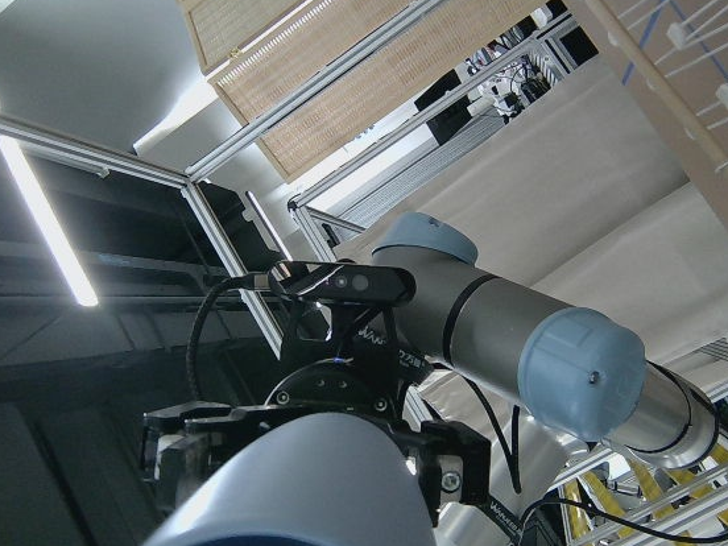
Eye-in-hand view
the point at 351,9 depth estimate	174 cm.
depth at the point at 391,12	172 cm.
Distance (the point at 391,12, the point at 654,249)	99 cm.
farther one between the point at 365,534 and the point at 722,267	The point at 722,267.
